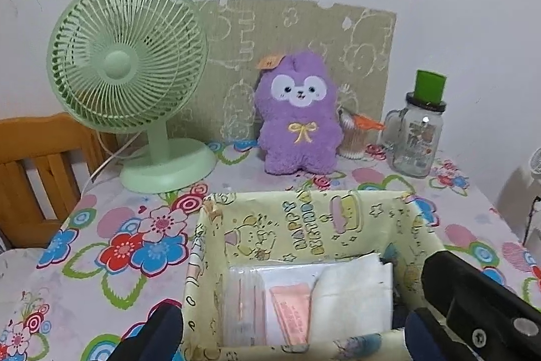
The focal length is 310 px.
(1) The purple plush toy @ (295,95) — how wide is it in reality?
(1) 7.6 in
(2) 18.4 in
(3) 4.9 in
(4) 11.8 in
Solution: (3)
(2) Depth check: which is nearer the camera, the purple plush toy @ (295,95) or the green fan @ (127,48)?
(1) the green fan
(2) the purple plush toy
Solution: (1)
